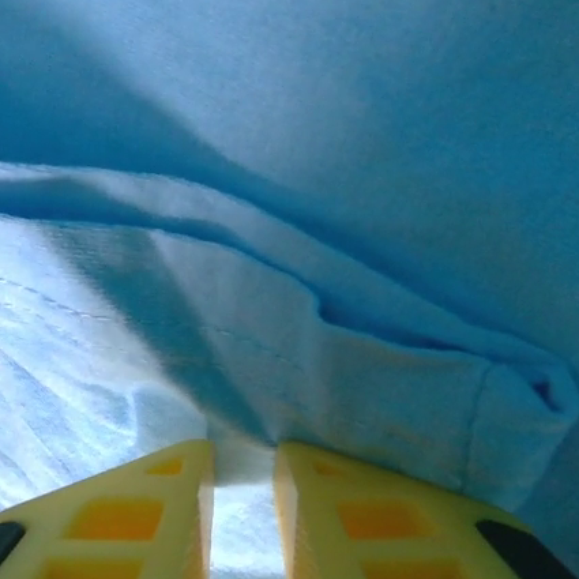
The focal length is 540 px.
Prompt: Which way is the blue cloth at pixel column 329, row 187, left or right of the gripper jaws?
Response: right

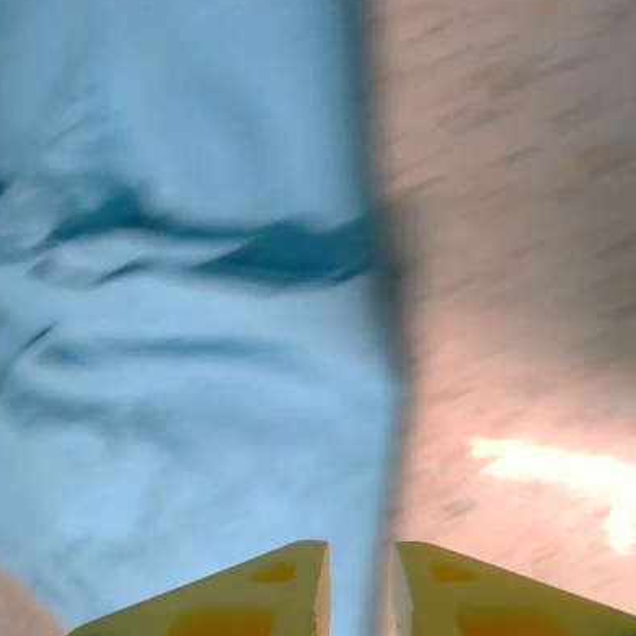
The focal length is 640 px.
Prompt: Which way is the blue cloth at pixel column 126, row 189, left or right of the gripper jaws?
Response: left

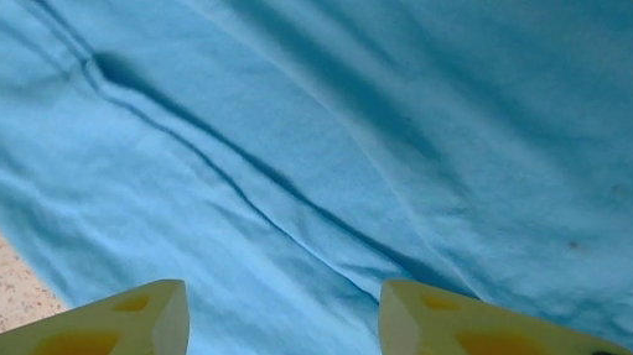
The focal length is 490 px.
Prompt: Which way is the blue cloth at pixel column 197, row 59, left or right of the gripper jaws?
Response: left

